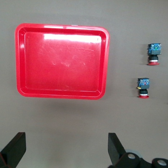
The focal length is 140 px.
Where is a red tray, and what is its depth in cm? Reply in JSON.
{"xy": [62, 59], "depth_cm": 52.6}
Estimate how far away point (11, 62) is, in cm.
52.6
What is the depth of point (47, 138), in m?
0.59
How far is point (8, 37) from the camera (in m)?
0.51
